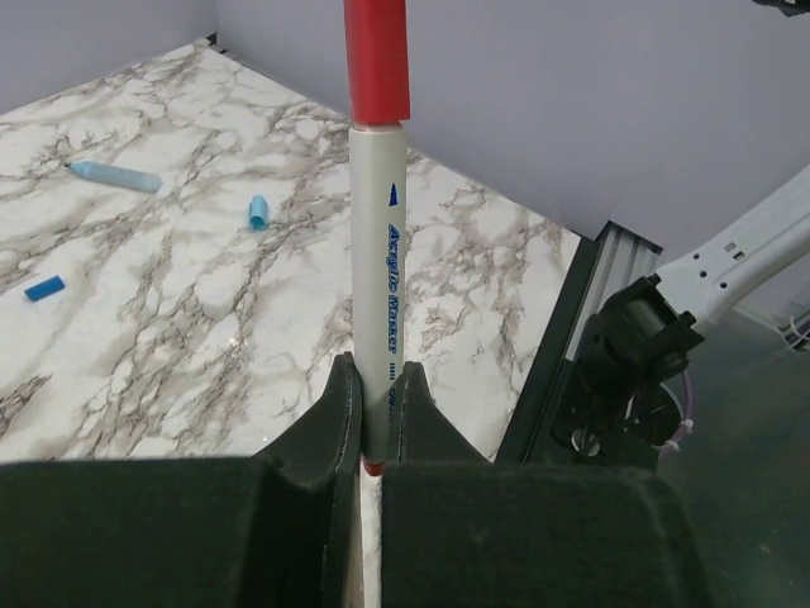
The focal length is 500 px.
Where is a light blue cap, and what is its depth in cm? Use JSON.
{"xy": [258, 212], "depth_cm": 57.9}
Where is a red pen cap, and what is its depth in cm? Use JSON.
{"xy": [377, 57], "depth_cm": 9.5}
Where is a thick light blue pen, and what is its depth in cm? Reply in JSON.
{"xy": [114, 175], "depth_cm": 57.5}
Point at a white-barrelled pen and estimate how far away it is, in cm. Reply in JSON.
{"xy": [377, 266], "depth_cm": 11.2}
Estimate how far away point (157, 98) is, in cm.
69.9
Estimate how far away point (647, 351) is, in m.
0.446
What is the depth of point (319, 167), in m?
0.688
